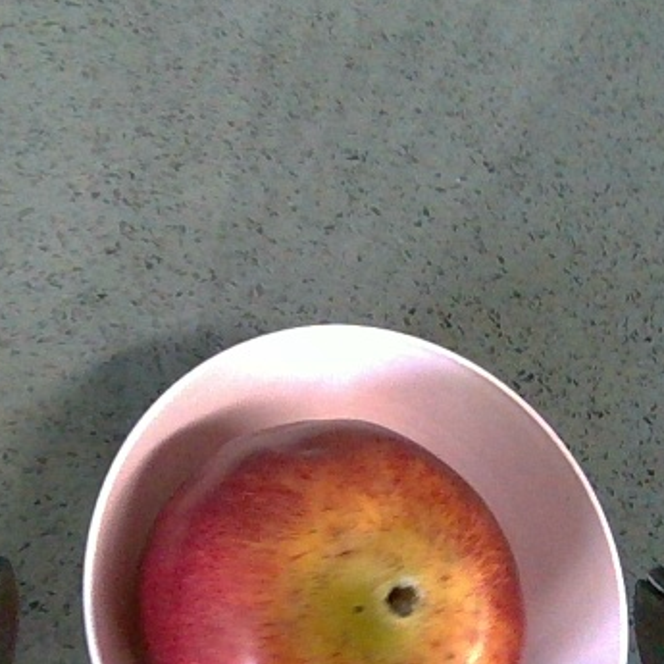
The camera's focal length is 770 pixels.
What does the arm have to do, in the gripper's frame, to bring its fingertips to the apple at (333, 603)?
0.6 cm to the right, 2.6 cm down, 2.6 cm forward
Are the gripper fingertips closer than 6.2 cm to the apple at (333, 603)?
yes
